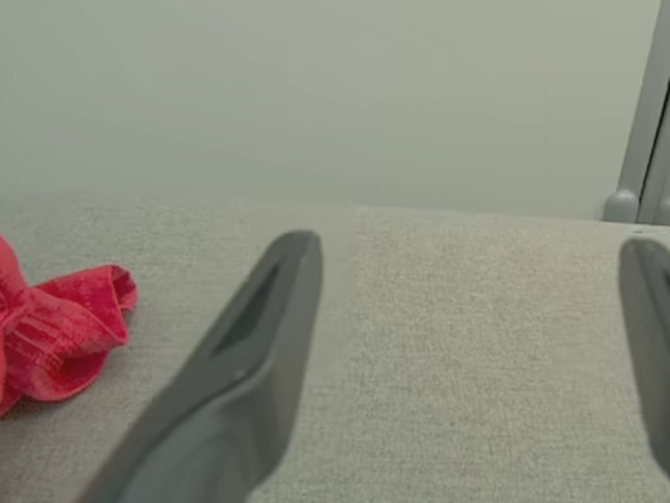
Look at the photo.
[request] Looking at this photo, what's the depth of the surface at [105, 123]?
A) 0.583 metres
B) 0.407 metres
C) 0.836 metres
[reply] C
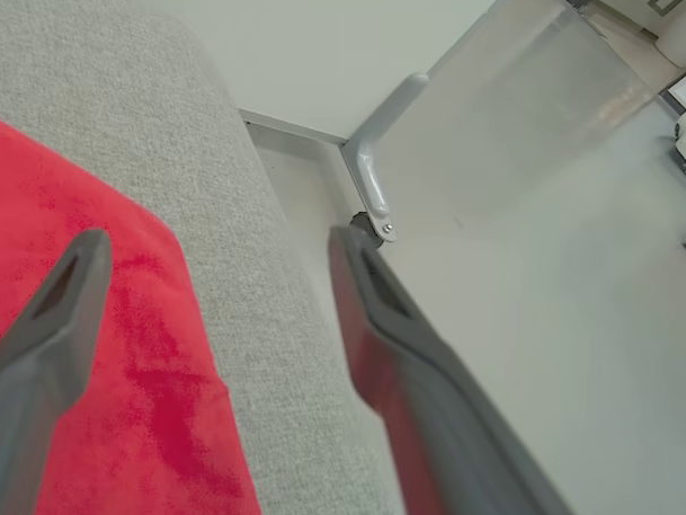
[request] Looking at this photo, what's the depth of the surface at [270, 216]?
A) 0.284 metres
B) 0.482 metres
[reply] A
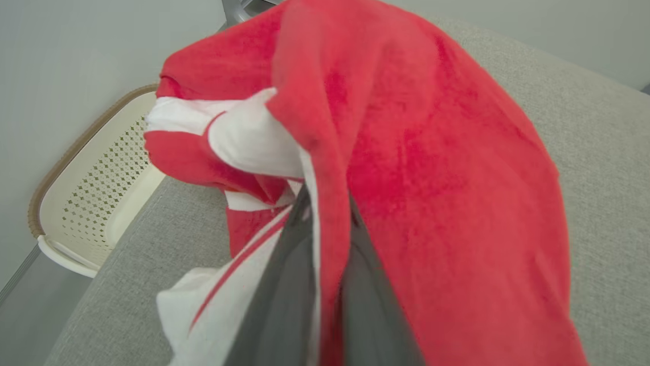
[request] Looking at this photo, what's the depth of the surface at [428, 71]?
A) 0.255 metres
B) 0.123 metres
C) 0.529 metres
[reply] B
